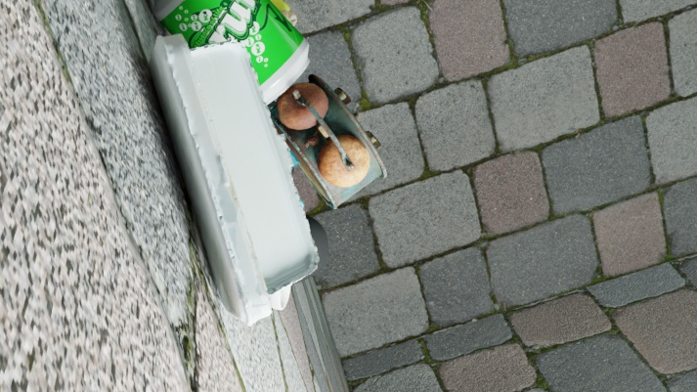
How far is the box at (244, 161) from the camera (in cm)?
67.4
